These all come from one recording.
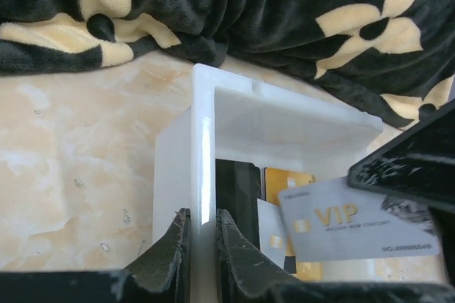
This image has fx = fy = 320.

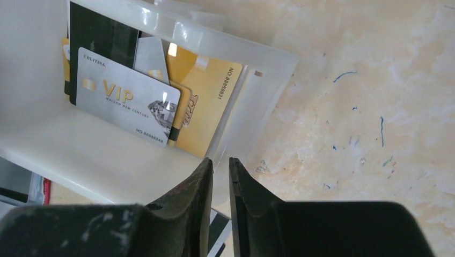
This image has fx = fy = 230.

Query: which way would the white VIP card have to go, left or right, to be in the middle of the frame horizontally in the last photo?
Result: right
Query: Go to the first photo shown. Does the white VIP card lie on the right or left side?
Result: right
